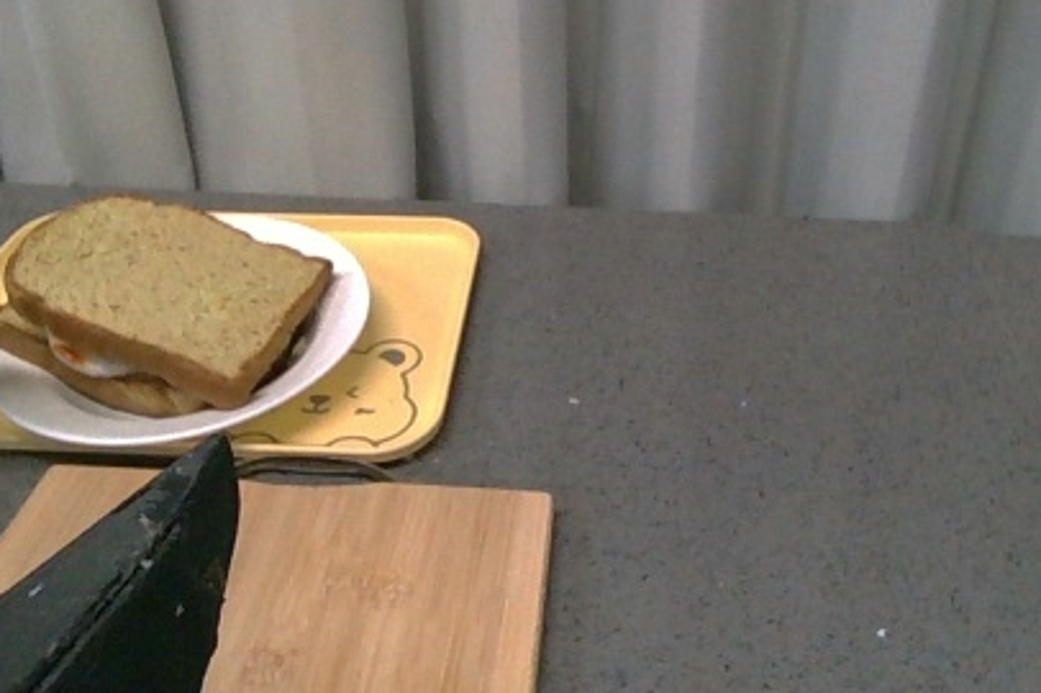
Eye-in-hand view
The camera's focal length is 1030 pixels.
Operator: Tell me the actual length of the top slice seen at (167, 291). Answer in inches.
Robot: 5.8 in
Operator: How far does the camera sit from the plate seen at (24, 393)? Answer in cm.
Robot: 50.9 cm
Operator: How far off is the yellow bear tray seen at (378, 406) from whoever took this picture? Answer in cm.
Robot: 53.5 cm
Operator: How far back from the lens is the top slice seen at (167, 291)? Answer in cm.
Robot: 51.5 cm
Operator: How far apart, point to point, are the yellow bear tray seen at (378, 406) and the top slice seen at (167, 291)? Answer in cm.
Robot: 12.2 cm
